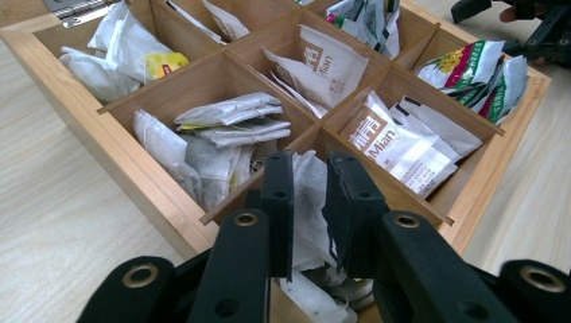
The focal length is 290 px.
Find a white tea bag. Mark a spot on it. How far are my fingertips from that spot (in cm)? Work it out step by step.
Where the fingertips would meet: pixel (312, 178), depth ~ 11.2 cm
White tea bag: pixel (160, 141), depth ~ 12.6 cm
Forward = object depth - fingertip depth = 12.6 - 11.2 = 1.4 cm
Right of the fingertips ~ -6.4 cm
Down from the fingertips ~ -1.5 cm
Distance = sqrt(forward**2 + right**2 + down**2) = sqrt(1.4**2 + (-6.4)**2 + (-1.5)**2) = 6.7 cm
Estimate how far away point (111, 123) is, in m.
0.124
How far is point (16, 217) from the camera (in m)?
0.168
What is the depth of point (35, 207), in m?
0.173
